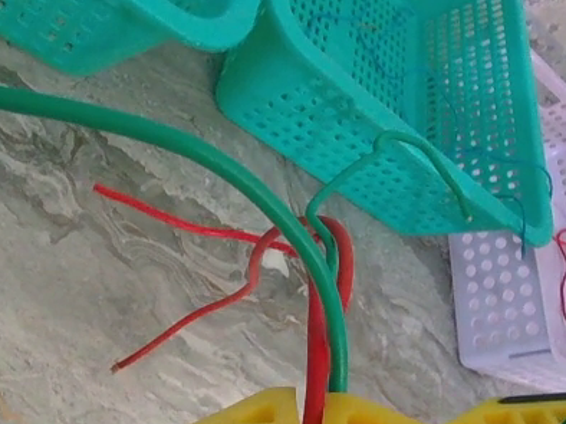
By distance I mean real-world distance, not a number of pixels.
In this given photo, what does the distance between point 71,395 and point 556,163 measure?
641 millimetres

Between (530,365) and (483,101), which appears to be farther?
(483,101)

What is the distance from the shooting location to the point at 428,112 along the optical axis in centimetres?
51.1

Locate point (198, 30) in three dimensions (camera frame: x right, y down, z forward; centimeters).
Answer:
(-3.3, -7.0, 22.0)

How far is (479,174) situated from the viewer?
1.444 ft

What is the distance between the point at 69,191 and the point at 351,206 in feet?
0.686

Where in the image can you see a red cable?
(322, 342)

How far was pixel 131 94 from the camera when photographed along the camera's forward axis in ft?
1.055

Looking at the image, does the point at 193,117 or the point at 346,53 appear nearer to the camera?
the point at 193,117

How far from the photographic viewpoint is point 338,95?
27.8 cm

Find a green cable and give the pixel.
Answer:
[131,128]

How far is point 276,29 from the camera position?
0.854 feet

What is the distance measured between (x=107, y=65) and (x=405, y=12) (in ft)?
1.299

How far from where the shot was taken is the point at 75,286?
0.262 m

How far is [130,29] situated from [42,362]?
14.4cm

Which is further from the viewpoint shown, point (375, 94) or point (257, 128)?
point (375, 94)

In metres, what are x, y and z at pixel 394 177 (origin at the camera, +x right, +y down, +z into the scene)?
(0.071, -0.022, 0.356)

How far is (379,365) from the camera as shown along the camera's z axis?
1.242 ft

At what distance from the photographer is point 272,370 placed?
1.047ft
